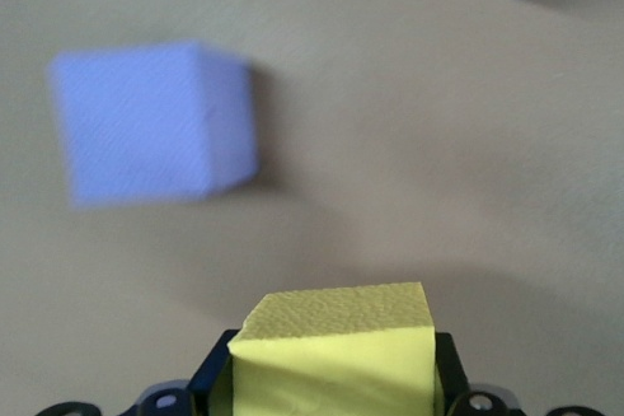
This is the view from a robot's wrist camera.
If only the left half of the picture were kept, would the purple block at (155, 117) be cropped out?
no
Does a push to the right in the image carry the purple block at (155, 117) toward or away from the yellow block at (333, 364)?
toward
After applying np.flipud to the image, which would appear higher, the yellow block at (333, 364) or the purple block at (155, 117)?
the yellow block
